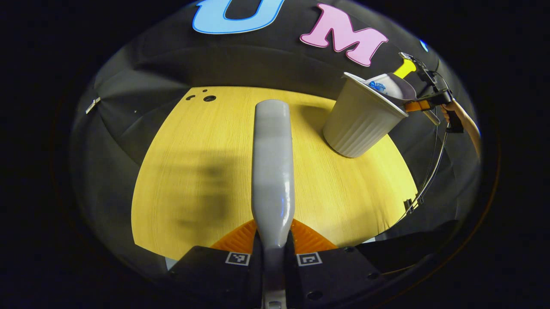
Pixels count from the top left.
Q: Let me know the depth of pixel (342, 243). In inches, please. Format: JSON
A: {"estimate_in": 9.3}
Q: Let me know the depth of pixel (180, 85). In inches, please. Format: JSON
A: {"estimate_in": 18.0}
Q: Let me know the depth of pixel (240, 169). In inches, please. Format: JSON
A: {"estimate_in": 12.4}
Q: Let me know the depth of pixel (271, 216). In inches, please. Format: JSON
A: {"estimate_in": 3.7}
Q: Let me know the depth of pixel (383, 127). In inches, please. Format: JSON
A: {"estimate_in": 10.0}
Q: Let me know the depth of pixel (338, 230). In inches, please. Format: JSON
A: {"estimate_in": 10.2}
